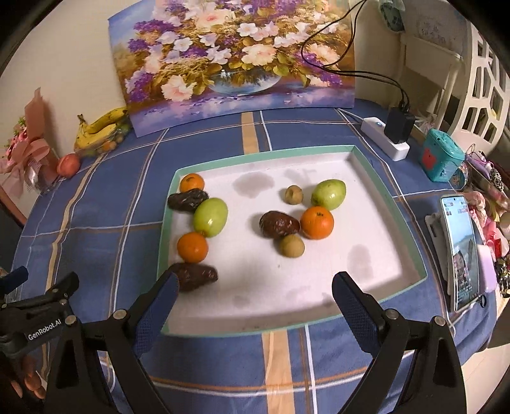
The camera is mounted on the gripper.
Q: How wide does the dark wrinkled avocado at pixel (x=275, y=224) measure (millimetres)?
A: 28 mm
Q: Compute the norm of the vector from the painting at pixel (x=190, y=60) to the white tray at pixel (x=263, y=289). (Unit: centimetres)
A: 47.2 cm
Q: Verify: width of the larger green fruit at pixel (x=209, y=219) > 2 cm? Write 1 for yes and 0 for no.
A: 1
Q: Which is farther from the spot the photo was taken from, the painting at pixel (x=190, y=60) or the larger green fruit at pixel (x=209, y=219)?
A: the painting
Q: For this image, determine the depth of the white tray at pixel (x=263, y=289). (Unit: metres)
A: 0.196 m
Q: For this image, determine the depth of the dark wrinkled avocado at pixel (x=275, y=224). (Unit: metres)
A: 0.208 m
